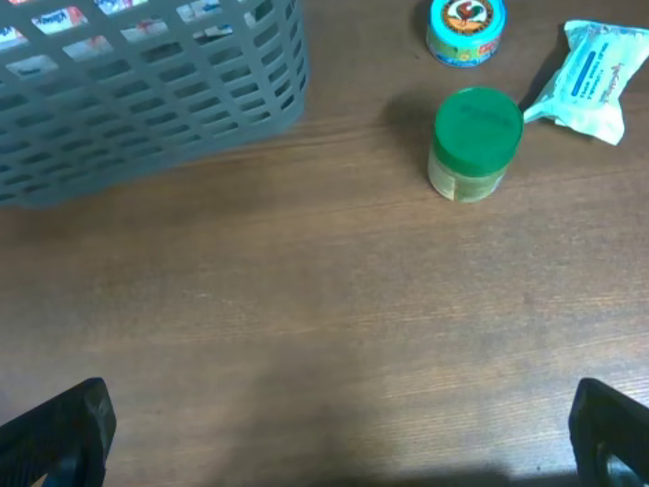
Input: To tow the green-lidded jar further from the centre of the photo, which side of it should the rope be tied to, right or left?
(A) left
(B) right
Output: B
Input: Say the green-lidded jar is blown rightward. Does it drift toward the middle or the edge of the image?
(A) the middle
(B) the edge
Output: B
